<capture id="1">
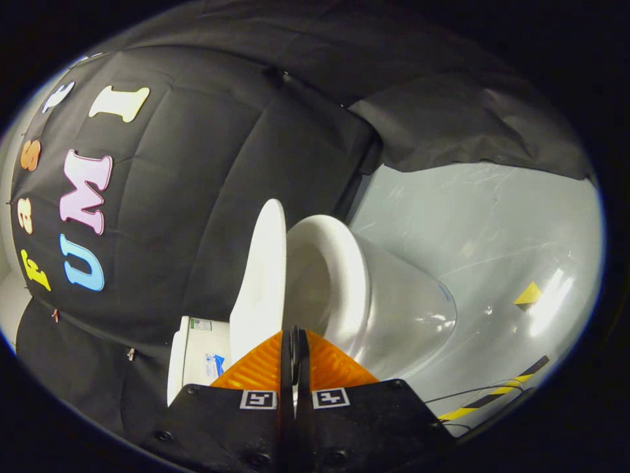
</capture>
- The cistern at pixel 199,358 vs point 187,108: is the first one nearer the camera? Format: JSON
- {"estimate": true}
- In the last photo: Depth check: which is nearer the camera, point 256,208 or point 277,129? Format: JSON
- {"estimate": "point 277,129"}
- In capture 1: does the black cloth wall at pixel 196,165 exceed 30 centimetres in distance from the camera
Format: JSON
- {"estimate": true}
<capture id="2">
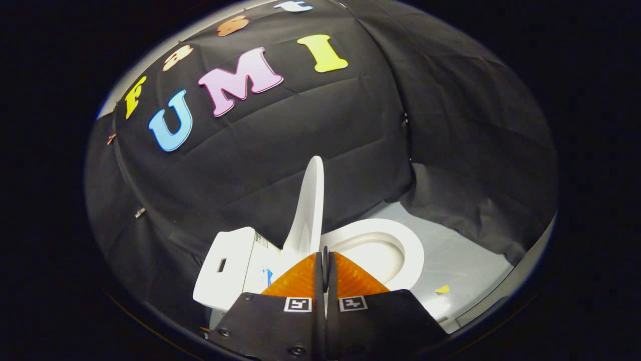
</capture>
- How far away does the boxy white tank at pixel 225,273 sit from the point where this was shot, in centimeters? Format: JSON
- {"estimate_cm": 33.0}
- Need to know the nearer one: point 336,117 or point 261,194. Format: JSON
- {"estimate": "point 336,117"}
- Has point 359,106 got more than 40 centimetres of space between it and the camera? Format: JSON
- {"estimate": true}
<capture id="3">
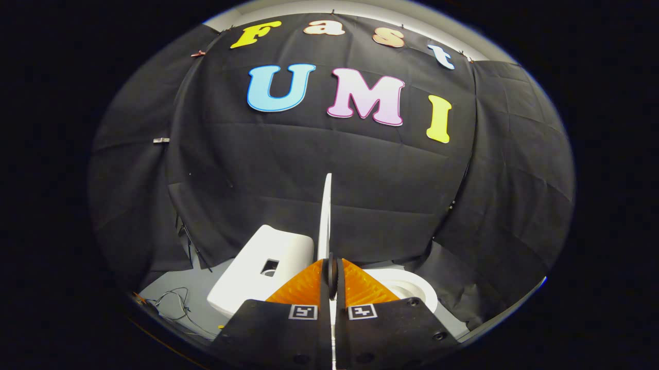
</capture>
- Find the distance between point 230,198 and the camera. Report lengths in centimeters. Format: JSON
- {"estimate_cm": 86.0}
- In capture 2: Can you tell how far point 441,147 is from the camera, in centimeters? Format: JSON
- {"estimate_cm": 68.4}
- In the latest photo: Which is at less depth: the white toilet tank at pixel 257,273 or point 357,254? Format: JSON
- {"estimate": "white toilet tank at pixel 257,273"}
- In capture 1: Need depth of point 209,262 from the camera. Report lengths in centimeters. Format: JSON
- {"estimate_cm": 85.4}
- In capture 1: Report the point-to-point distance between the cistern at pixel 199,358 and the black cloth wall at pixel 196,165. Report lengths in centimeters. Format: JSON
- {"estimate_cm": 73.2}
